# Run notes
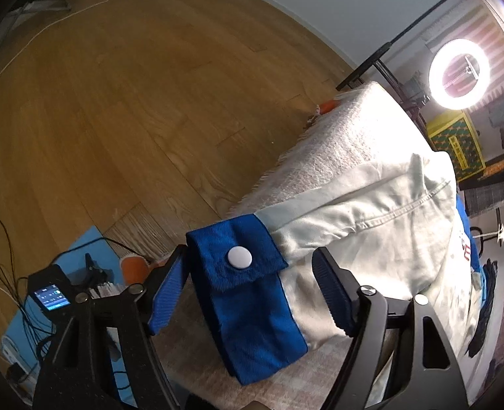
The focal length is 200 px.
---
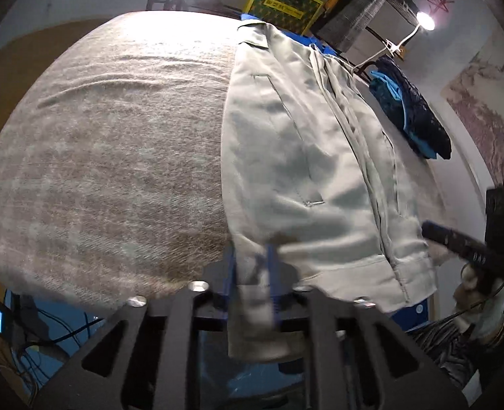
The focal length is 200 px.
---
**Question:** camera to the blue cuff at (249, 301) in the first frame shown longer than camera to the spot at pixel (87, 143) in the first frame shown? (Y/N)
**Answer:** N

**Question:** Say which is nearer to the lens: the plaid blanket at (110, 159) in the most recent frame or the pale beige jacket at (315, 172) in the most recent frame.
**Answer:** The plaid blanket

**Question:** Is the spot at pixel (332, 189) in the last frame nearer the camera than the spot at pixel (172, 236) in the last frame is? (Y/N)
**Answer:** N

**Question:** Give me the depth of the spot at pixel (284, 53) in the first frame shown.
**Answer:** 33.6 inches

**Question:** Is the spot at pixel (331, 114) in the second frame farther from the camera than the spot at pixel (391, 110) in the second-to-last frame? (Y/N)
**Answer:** N

